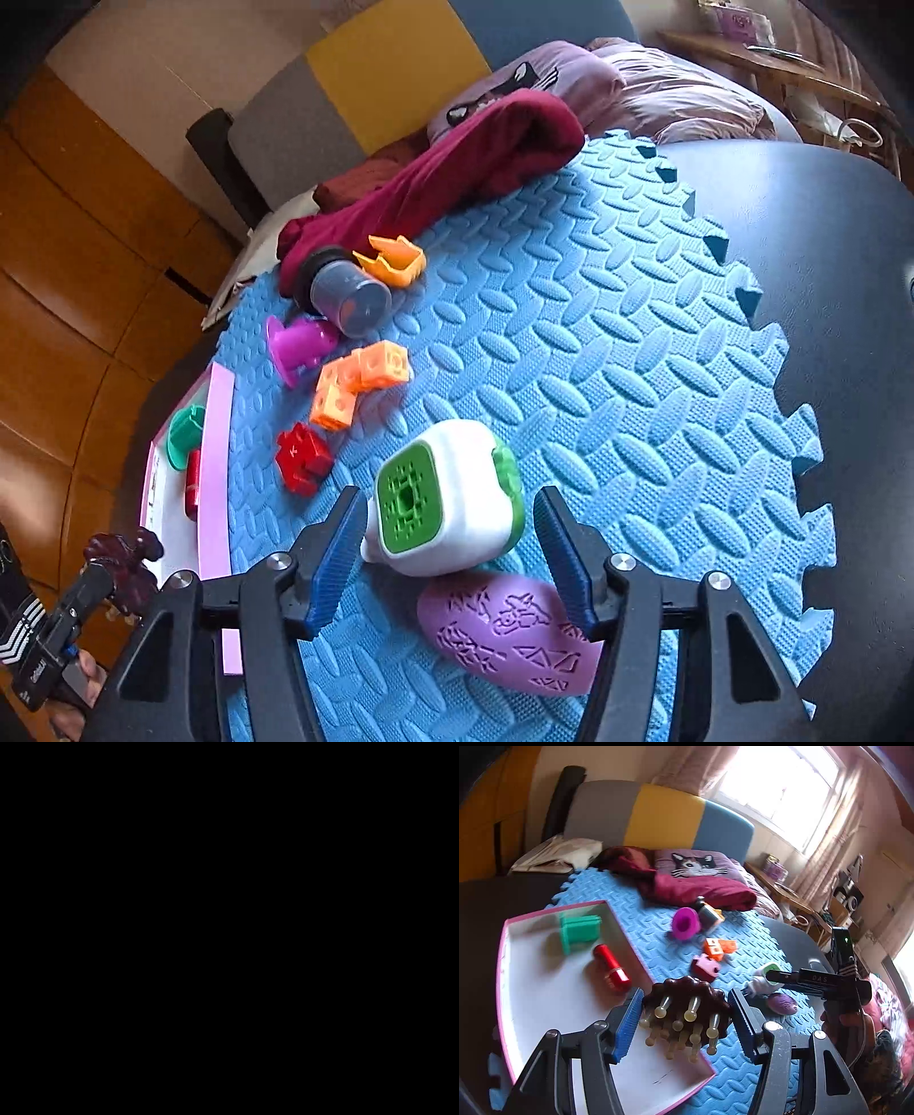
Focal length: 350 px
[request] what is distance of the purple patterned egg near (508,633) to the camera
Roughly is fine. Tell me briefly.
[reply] Roughly 9 cm.
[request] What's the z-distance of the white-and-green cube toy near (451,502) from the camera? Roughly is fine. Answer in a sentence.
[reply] It's roughly 10 cm from the lens.
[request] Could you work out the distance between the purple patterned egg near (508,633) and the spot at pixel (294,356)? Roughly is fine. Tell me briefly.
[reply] Around 21 cm, point to point.
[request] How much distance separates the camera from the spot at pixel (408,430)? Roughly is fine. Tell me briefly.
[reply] Looks like 19 cm.
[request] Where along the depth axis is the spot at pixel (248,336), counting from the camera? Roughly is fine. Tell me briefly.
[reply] Roughly 37 cm.
